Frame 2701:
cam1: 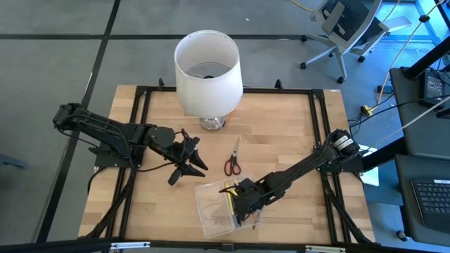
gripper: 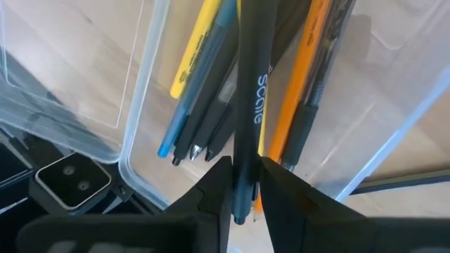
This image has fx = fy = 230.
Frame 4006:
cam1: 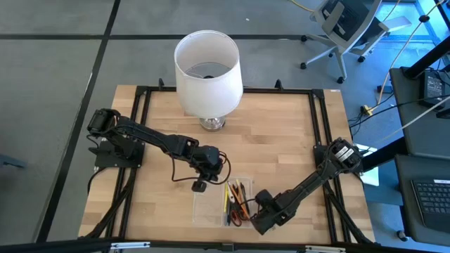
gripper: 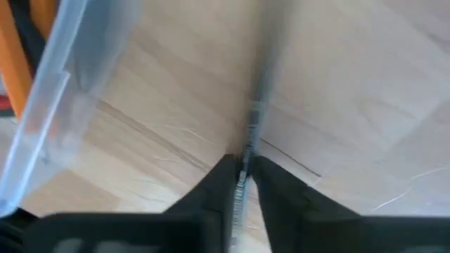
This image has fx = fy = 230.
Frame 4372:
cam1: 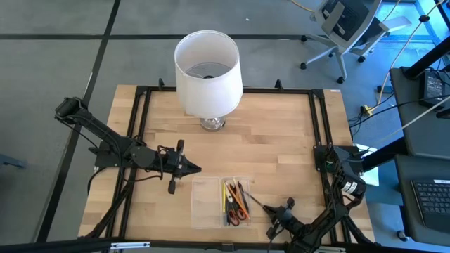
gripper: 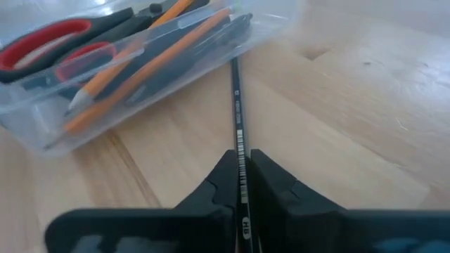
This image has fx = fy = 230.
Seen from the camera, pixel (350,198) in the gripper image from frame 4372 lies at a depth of 8.1 cm.
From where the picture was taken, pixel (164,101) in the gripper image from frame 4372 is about 12.1 cm away.
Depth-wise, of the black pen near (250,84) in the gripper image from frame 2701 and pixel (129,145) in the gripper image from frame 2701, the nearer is the black pen near (250,84) in the gripper image from frame 2701.
